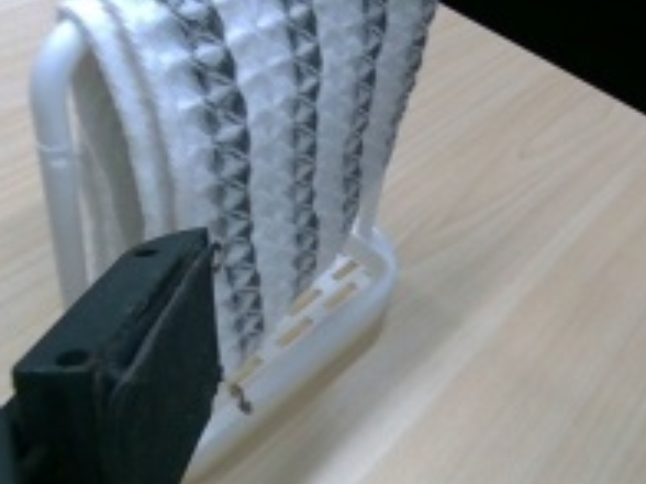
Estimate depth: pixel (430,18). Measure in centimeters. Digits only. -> 25
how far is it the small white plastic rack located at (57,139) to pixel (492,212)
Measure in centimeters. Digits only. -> 30
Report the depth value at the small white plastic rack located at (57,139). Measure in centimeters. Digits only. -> 16
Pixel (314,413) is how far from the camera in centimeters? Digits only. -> 31
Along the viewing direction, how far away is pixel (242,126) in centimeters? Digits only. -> 18
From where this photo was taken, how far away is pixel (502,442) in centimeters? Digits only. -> 31
